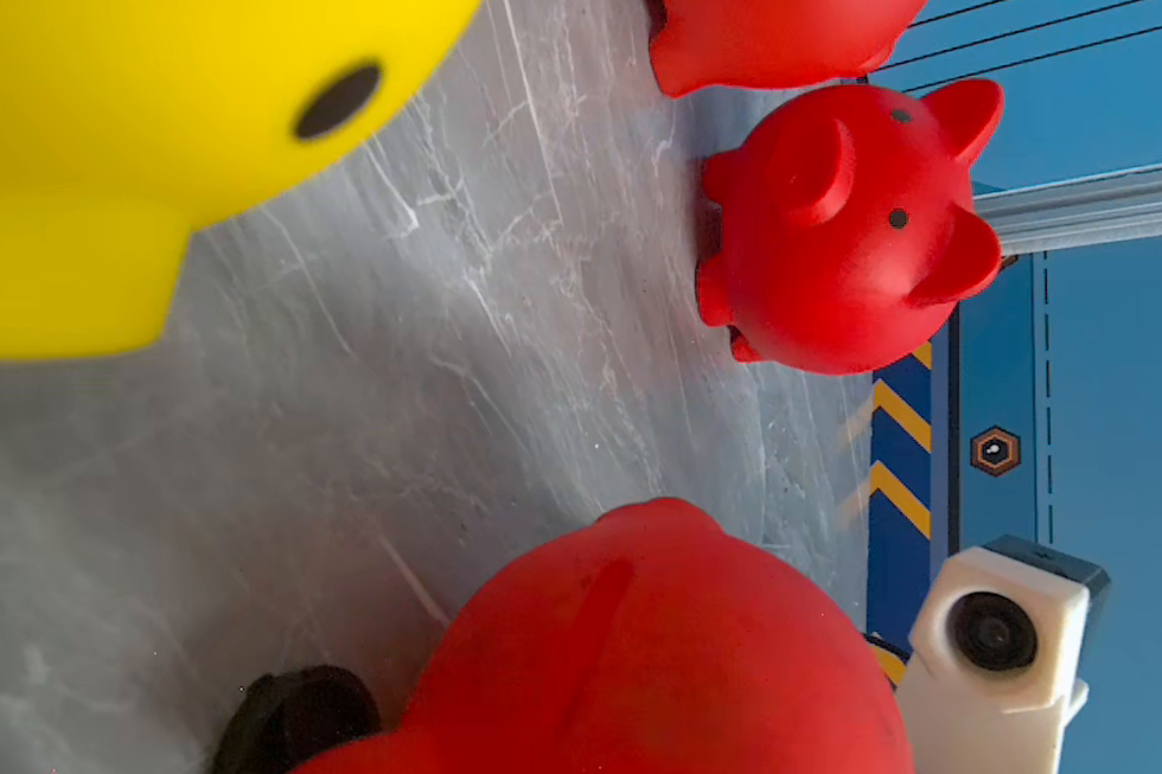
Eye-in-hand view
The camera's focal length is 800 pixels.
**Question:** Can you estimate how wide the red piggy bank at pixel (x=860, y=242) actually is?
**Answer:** roughly 9.5 cm

